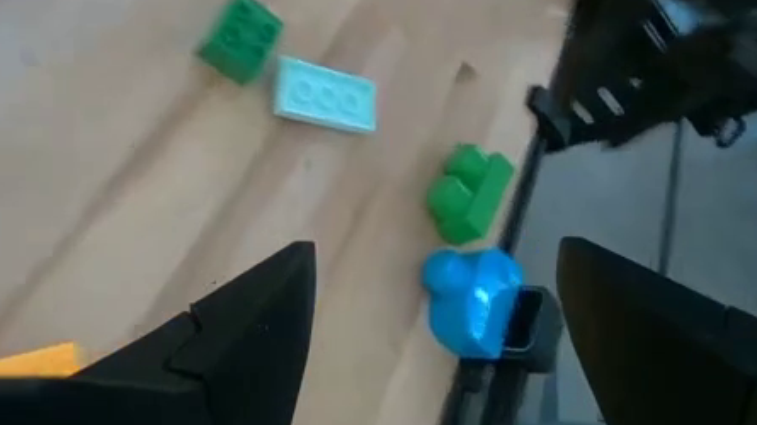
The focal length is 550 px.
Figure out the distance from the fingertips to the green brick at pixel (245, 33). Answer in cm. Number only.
21.2
